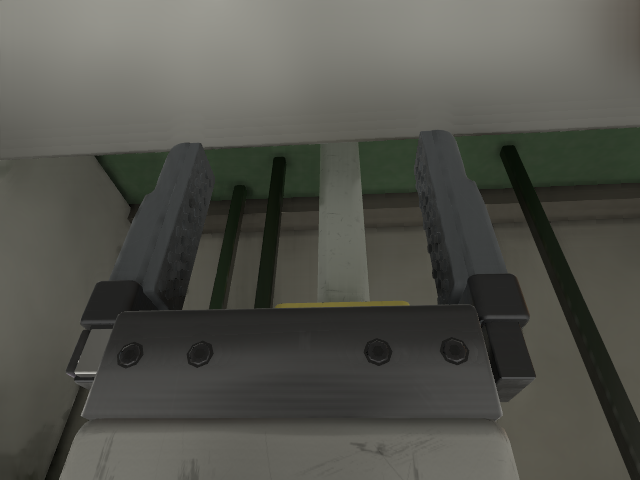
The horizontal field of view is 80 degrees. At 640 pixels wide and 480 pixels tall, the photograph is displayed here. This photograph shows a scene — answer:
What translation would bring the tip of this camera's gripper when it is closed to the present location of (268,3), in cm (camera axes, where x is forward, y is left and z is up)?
(19.1, 4.0, 16.9)

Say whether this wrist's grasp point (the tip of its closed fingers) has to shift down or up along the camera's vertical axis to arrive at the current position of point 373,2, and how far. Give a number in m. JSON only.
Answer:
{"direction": "up", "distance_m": 0.169}

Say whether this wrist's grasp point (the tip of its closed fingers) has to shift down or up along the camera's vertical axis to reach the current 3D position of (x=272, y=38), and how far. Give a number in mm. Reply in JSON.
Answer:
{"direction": "up", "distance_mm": 152}

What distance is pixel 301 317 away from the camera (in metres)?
0.071

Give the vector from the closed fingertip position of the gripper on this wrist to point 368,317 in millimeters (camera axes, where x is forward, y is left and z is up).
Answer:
(-57, -12, -42)

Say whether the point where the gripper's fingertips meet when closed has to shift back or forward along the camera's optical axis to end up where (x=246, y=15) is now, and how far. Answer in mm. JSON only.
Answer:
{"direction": "forward", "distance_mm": 199}

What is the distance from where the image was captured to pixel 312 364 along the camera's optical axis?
6.6 centimetres

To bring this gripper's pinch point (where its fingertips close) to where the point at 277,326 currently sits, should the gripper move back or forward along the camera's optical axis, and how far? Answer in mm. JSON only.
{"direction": "back", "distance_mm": 57}

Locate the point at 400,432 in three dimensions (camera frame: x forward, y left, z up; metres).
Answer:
(0.058, -0.012, -0.029)

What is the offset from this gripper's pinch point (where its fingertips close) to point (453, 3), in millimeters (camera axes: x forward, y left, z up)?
(189, -114, 168)

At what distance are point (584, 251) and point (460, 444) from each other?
1889 mm

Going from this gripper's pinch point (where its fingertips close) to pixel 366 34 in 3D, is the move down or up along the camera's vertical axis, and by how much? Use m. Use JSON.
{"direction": "up", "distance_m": 0.154}

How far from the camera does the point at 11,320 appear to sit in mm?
1122

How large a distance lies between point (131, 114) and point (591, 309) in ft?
5.439

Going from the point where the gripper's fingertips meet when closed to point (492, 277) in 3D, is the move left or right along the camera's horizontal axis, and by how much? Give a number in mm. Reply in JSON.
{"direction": "right", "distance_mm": 41}

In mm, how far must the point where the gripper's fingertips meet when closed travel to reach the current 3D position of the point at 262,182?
1574

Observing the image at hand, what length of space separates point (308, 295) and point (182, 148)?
1.476 metres

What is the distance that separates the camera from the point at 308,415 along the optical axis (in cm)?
6.1

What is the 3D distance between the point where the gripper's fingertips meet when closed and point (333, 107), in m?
0.291

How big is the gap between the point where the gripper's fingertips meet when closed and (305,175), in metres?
1.523
